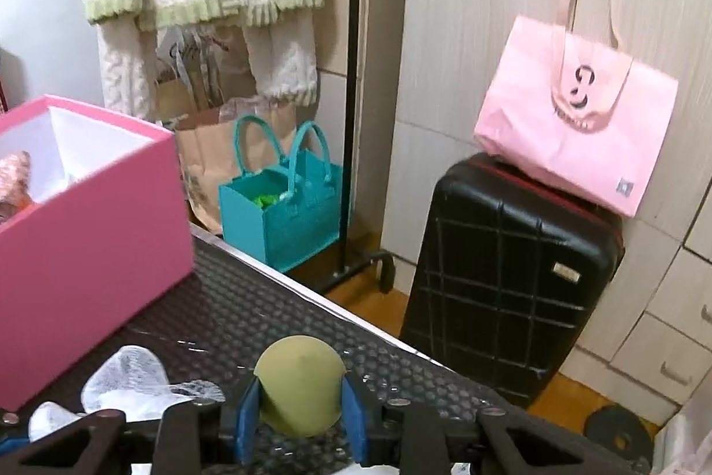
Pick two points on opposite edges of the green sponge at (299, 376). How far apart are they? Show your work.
True span ≈ 3.2 cm
Endpoints: (299, 335), (299, 436)
Span in pixels = 436 − 335 = 101 px
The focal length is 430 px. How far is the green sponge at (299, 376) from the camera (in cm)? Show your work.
Distance = focal length × true span ÷ span in pixels = 430 × 3.2 ÷ 101 = 13.6 cm
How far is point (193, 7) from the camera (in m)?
0.746
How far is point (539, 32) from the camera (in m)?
0.560
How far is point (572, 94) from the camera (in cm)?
54.9
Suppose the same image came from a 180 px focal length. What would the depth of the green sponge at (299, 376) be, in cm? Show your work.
Distance = focal length × true span ÷ span in pixels = 180 × 3.2 ÷ 101 = 5.7 cm
